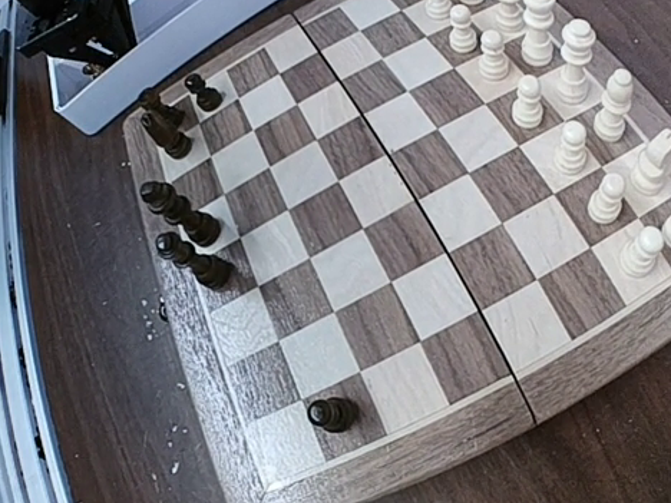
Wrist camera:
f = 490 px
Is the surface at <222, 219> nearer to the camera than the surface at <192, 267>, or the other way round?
surface at <192, 267>
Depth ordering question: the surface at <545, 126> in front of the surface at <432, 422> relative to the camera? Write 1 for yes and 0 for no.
0
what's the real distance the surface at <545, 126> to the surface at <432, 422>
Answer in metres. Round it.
0.15
